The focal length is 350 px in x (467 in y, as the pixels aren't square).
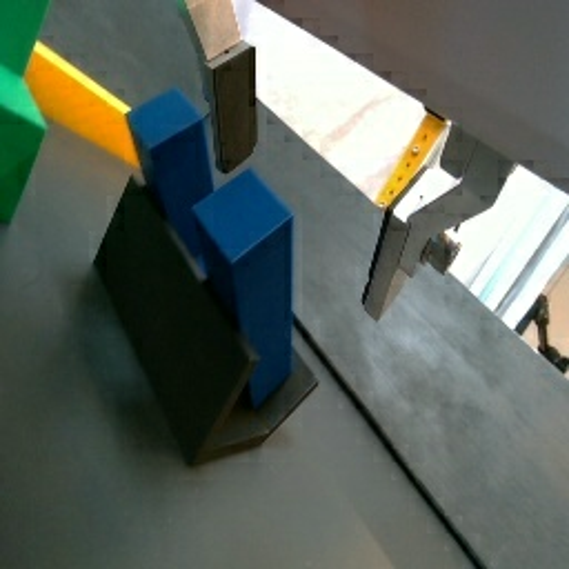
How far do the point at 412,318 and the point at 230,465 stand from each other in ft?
0.967

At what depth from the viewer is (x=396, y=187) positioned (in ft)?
1.728

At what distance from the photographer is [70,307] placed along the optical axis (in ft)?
0.559

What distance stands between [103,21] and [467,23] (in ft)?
1.653

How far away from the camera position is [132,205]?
0.195 m

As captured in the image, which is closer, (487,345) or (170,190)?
(170,190)

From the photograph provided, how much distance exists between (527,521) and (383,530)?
168mm

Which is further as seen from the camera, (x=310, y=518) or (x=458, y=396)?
(x=458, y=396)

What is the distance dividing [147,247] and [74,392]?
67 millimetres

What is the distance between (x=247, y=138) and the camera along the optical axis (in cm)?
15.9

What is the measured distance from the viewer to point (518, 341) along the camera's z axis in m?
0.391

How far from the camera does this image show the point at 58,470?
11.5 cm

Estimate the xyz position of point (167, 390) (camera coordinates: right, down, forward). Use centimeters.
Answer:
(-5.2, 3.7, 16.5)

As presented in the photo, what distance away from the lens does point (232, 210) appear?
14.0 centimetres

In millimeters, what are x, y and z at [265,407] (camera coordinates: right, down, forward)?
(-7, 54, 207)

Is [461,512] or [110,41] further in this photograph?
[110,41]

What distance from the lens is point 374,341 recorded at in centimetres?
38.5

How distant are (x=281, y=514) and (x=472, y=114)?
157mm

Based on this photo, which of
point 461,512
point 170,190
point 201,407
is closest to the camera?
point 201,407

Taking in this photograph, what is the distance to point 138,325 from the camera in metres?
0.182

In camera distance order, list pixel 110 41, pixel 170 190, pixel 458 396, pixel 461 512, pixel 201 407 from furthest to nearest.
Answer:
1. pixel 110 41
2. pixel 458 396
3. pixel 461 512
4. pixel 170 190
5. pixel 201 407

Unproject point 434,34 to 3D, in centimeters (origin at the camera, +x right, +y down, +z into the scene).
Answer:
(2.9, -3.6, 6.5)

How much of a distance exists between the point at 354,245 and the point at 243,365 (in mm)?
339
